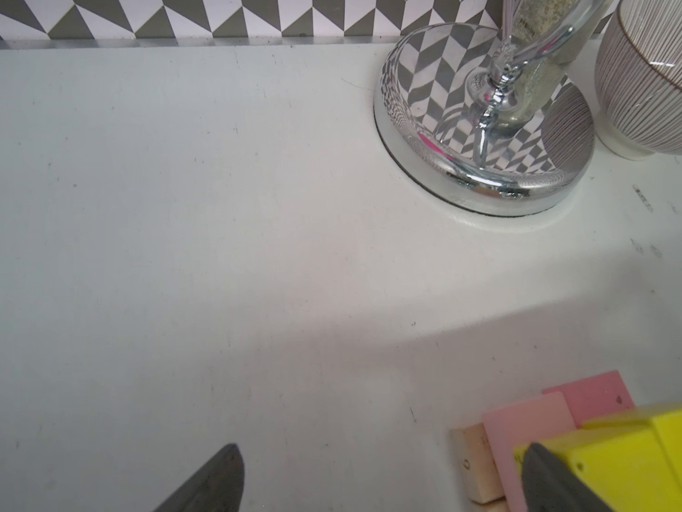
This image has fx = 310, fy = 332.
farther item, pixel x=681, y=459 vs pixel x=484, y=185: Pixel x=484, y=185
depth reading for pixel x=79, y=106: 8.5 inches
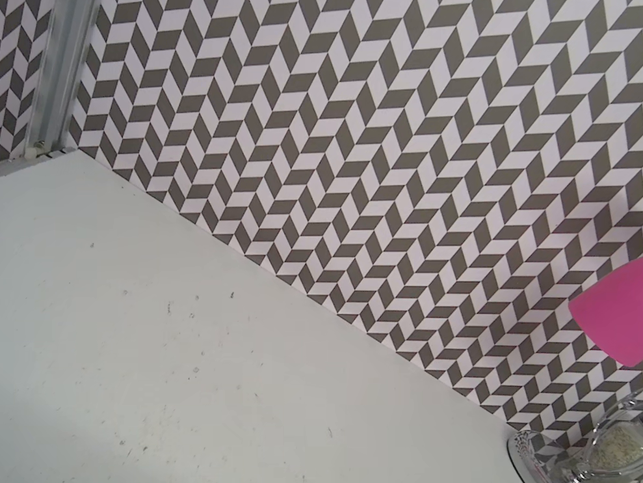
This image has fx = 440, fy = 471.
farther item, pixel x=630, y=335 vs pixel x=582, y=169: Pixel x=582, y=169
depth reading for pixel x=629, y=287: 18.7 inches
